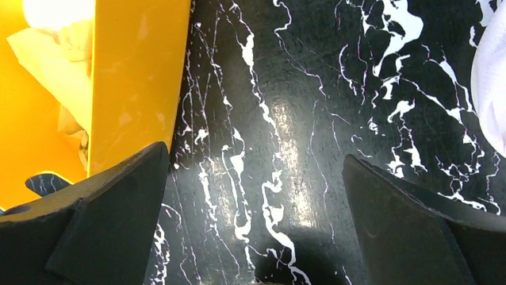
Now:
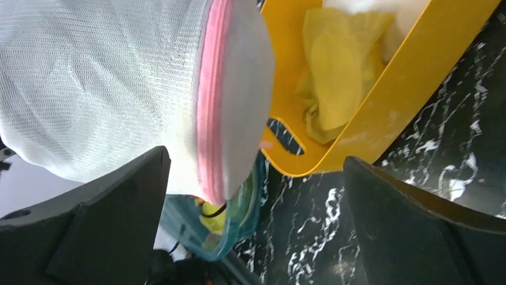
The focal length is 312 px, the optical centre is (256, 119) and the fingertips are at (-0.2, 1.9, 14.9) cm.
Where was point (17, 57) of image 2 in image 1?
out of view
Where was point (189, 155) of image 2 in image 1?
out of view
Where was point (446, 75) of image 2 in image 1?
[183, 63]
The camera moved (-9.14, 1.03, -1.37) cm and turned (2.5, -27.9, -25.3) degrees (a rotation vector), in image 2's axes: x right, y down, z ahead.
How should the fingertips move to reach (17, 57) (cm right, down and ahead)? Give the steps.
Match in image 1: out of view, so can't triangulate
Depth by eye ≈ 16.0 cm
Right of the camera ≈ -12.5 cm
Down from the camera ≈ -3.2 cm
From the fingertips = (right, down, depth) - fingertips = (-12.5, -3.2, 16.0) - (-0.2, 1.9, 14.9) = (-12.3, -5.1, 1.1) cm
Would closing now pinch that exact spot? no
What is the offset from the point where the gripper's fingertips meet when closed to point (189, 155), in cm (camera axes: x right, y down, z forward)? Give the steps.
Match in image 1: out of view, so can't triangulate
Depth by eye ≈ 16.5 cm
Right of the camera = (x - centre x) · depth / focal length = (189 - 256) · 16.5 / 312 = -3.5 cm
Down from the camera = (y - centre y) · depth / focal length = (155 - 119) · 16.5 / 312 = 1.9 cm
From the fingertips = (right, down, depth) - fingertips = (-3.5, 1.9, 16.5) - (-0.2, 1.9, 14.9) = (-3.3, 0.0, 1.6) cm
Would closing now pinch that exact spot? maybe
